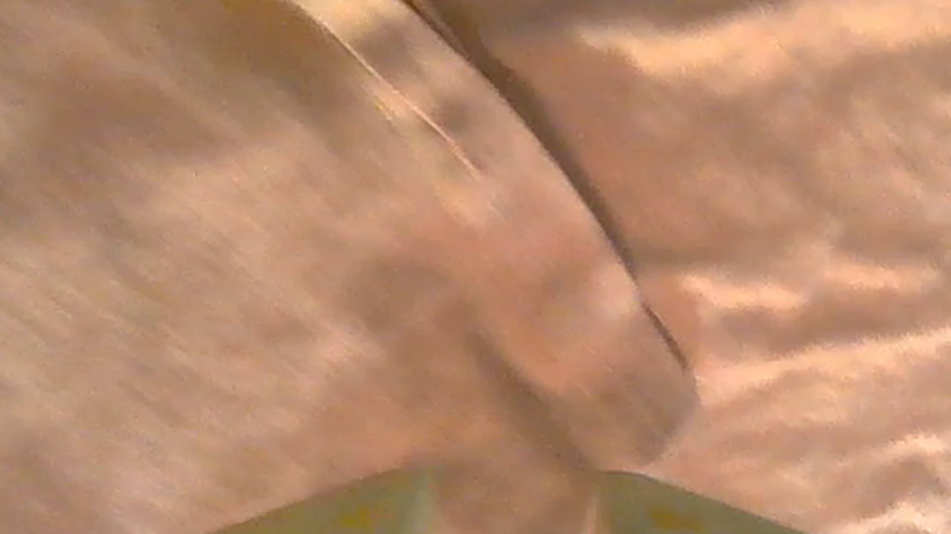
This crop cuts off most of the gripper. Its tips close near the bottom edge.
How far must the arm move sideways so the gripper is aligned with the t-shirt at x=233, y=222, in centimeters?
4.8 centimeters to the left to line up with the t-shirt at x=233, y=222.
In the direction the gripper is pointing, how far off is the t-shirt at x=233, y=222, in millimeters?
Close to 63 millimeters.
